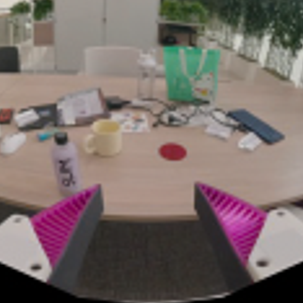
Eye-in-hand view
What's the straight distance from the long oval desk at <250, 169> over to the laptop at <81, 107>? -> 70.0 centimetres
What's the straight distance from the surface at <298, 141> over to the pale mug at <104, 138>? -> 79.4 centimetres
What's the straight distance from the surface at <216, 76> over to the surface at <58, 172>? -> 82.3 centimetres
